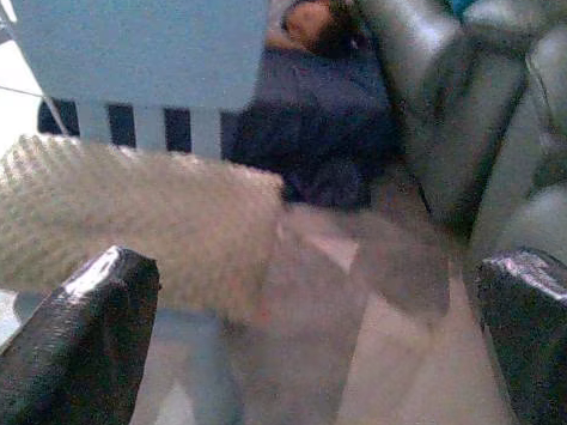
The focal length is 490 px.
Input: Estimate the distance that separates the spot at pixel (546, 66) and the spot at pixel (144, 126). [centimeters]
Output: about 62.6 centimeters
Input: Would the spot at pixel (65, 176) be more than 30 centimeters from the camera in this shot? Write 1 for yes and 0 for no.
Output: 1
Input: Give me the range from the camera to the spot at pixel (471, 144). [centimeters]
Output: about 98.9 centimeters
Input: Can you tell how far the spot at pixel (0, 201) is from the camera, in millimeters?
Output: about 642 millimeters
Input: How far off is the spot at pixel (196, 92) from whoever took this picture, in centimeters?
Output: about 73.7 centimeters
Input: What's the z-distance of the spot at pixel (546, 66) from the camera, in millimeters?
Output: about 752 millimeters
